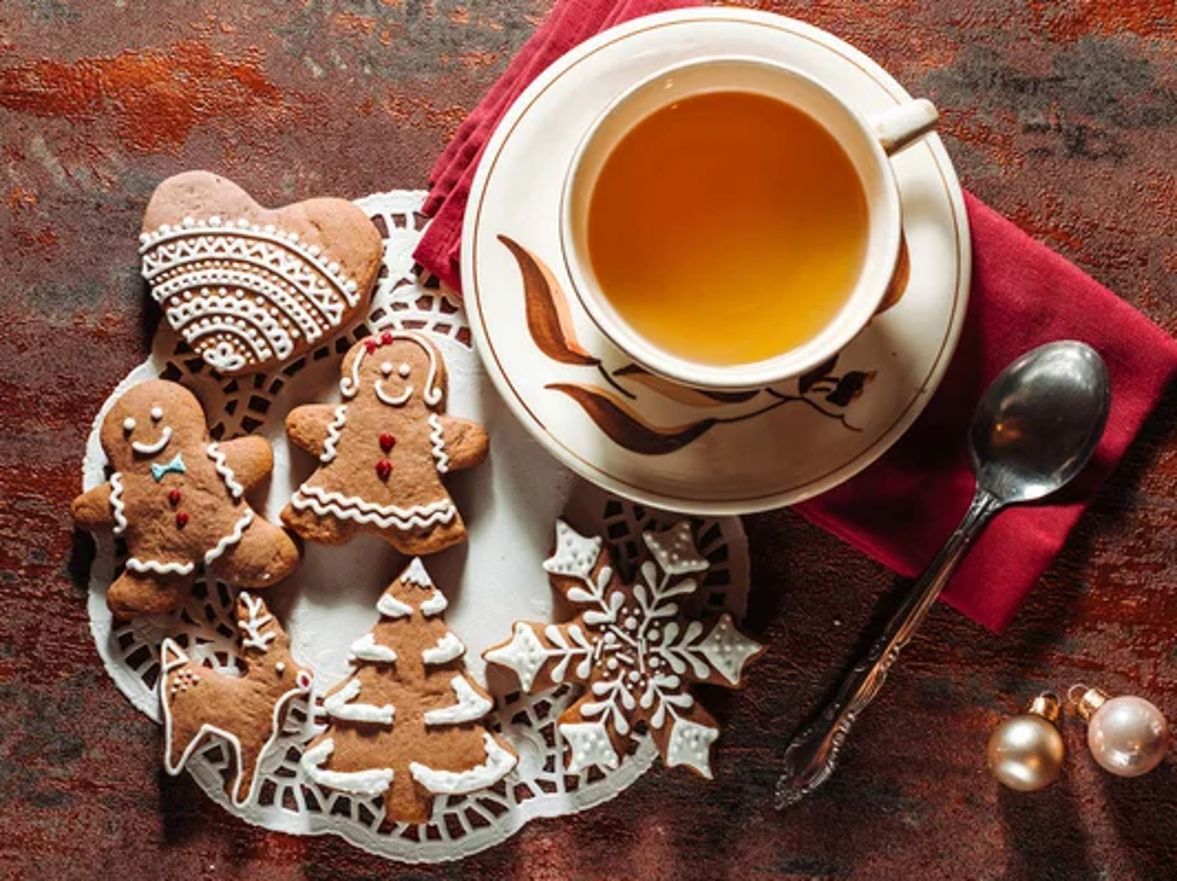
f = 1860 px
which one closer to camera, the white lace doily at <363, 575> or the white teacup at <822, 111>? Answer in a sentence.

Comparing how far the white lace doily at <363, 575> and the white teacup at <822, 111> are from the camera, the nearer is the white teacup.

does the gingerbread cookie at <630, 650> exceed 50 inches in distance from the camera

no

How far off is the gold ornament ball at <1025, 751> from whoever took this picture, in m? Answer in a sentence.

The gold ornament ball at <1025, 751> lies at roughly 0.516 metres from the camera.

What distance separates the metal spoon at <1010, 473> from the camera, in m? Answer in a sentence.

Measured from the camera, the metal spoon at <1010, 473> is 0.506 metres away.

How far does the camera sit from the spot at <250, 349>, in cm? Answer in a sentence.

The camera is separated from the spot at <250, 349> by 51.7 centimetres.

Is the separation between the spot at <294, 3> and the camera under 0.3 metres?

no

